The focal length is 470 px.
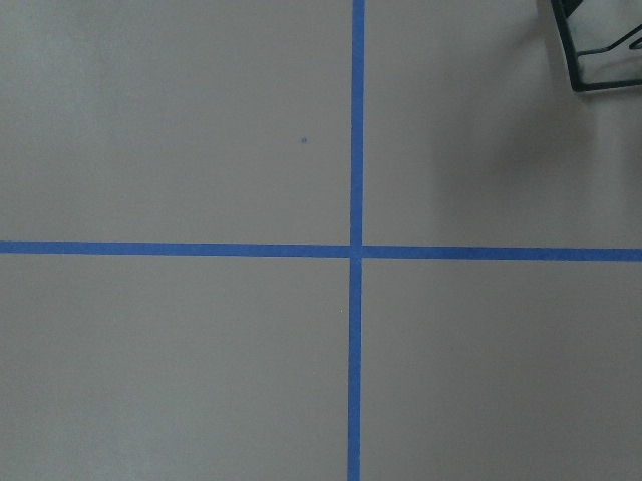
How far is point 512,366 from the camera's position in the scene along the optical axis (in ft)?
1.245

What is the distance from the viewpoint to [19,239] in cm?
39.8

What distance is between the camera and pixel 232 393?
388 millimetres

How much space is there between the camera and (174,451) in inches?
15.30

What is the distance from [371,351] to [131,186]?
245 mm

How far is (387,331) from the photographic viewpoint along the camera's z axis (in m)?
0.384

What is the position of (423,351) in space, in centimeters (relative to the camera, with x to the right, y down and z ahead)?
(8.4, 8.9, 38.3)

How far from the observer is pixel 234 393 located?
0.388 m

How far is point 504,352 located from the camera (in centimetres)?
38.0

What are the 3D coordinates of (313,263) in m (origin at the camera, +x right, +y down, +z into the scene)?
(-0.006, 0.017, 0.388)

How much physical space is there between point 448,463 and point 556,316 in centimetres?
14.9

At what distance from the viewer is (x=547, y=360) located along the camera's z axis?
0.379 meters

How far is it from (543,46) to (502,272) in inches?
7.46

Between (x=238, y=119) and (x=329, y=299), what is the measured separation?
170 millimetres

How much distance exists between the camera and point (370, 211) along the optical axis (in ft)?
1.270

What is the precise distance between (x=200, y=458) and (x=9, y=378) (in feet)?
0.582

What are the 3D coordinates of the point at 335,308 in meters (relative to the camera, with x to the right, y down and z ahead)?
(0.012, 0.055, 0.386)

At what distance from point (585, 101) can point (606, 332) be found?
189 millimetres
